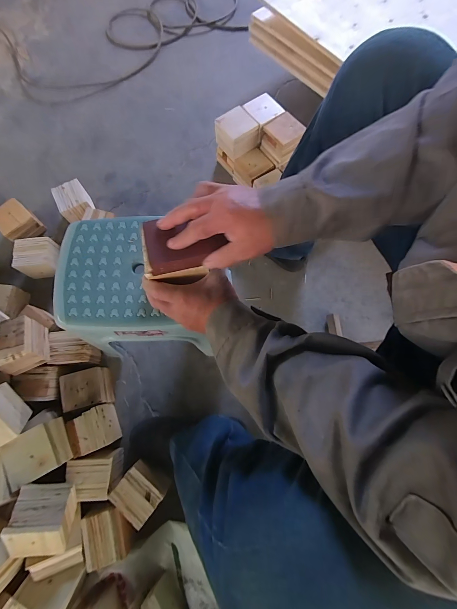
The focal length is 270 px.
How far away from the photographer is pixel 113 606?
0.611 meters

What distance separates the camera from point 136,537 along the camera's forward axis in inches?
23.73

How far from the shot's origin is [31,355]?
598 mm

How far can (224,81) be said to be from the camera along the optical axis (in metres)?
1.027

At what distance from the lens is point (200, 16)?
3.578 feet

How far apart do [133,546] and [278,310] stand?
2.099 ft

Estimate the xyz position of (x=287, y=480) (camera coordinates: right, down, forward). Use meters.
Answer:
(0.054, 0.162, 0.260)

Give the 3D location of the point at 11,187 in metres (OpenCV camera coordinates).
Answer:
(-0.712, -0.384, 0.848)

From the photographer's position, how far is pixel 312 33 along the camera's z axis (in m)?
0.807

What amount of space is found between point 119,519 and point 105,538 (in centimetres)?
3.8

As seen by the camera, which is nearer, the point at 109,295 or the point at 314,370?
the point at 314,370

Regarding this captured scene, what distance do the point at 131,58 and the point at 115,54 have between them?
8.1cm

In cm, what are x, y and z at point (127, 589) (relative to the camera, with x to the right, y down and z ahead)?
(-22.8, 63.4, 61.7)

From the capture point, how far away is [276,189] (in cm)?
31.4

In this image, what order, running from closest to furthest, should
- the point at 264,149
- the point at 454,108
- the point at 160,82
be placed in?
1. the point at 454,108
2. the point at 264,149
3. the point at 160,82

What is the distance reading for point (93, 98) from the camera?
0.977 metres

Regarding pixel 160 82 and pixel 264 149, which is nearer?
pixel 264 149

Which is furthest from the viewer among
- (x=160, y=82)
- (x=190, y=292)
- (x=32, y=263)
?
(x=160, y=82)

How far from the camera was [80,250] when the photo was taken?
19.41 inches

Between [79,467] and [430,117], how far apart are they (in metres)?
0.833

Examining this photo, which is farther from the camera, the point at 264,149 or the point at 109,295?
the point at 264,149

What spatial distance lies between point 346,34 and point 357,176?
0.836 m

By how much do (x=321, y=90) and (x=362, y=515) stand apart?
1098 millimetres
